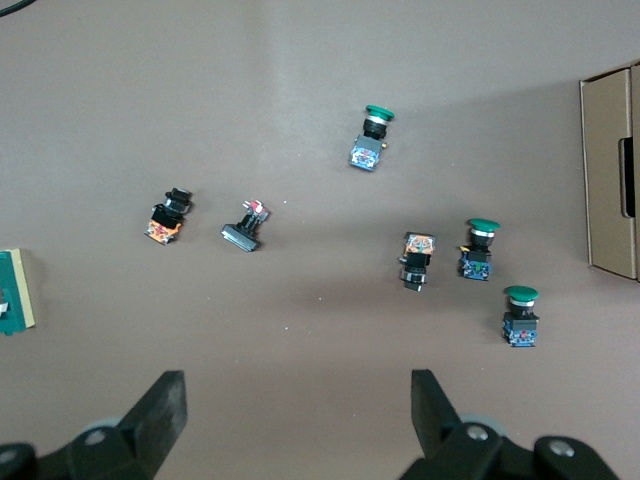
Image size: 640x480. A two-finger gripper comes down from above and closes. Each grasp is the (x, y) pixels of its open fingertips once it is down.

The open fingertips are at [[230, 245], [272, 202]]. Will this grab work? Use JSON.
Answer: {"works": true}

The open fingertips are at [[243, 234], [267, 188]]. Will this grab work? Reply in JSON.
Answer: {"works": false, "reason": "finger_hits_object"}

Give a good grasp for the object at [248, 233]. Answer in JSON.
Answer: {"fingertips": [[238, 197], [266, 251]]}

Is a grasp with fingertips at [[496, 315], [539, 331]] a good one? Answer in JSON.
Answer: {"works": true}

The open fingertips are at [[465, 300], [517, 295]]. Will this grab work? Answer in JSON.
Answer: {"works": false, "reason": "finger_hits_object"}

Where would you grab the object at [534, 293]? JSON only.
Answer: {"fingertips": [[497, 314], [539, 314]]}

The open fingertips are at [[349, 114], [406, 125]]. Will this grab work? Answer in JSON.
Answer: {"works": true}

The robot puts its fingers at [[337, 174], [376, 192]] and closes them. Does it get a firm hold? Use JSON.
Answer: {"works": false, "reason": "misses"}

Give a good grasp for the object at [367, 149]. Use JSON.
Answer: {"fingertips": [[350, 133], [393, 147]]}

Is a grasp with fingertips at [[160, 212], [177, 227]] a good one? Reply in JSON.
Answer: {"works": false, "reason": "finger_hits_object"}

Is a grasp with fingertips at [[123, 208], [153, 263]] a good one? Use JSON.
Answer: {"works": false, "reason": "misses"}

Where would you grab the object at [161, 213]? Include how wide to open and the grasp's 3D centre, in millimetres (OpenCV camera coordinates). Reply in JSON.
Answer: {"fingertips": [[153, 204], [190, 224]], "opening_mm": 59, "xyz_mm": [-211, -38, 539]}

